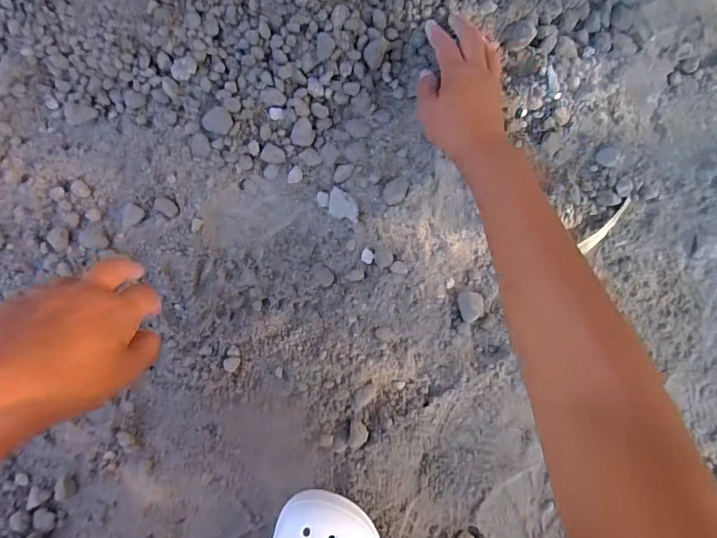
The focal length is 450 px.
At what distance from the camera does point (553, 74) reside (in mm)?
483

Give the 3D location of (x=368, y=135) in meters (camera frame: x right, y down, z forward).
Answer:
(0.010, -0.137, 0.464)

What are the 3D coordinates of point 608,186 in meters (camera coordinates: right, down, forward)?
(0.282, -0.093, 0.506)

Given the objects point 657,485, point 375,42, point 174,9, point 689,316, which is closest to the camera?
point 657,485

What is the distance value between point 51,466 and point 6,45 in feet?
1.247

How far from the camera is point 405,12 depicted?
1.501 feet

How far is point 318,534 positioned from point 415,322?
21.8 cm

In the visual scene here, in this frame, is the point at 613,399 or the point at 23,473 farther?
the point at 23,473

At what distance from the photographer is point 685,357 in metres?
0.542

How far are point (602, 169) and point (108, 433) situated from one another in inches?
23.11

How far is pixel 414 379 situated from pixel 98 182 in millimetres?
369

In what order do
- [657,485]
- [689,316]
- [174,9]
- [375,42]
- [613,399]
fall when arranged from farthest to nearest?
[689,316] > [375,42] > [174,9] > [613,399] > [657,485]

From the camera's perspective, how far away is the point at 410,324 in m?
0.472

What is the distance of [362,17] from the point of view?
441 mm

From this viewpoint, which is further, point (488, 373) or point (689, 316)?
point (689, 316)

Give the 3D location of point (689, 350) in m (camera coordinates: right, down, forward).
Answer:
(0.403, 0.100, 0.544)

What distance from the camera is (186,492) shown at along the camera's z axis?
439 mm

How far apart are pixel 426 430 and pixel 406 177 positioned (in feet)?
0.879

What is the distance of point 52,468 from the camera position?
1.414 feet

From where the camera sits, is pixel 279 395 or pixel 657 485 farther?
pixel 279 395

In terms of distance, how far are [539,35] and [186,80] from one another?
14.43 inches

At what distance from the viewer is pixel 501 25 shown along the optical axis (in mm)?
470

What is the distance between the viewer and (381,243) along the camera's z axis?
1.541 ft
